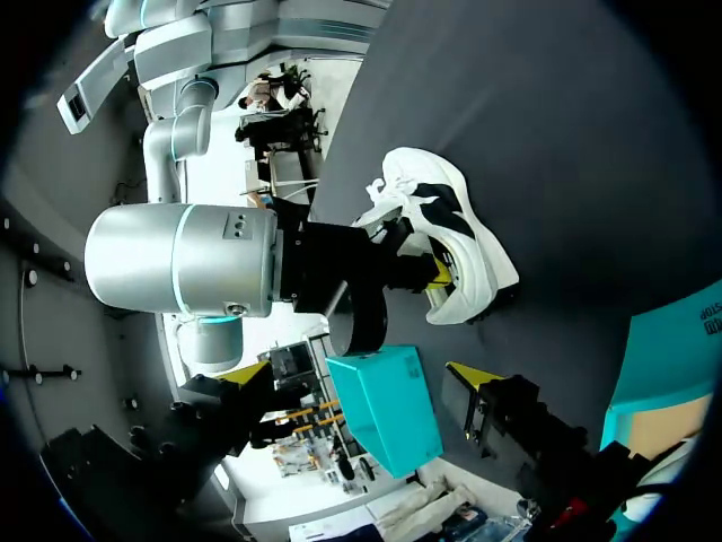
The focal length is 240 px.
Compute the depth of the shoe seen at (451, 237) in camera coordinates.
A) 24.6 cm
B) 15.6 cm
A
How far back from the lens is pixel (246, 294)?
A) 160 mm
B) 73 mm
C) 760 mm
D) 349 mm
A
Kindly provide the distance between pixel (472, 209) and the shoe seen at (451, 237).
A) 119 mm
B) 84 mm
B
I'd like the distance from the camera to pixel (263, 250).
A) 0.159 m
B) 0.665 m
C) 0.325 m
A
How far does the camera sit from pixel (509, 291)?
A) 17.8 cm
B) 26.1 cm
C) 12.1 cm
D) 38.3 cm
B
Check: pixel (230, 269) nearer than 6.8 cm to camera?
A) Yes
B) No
B
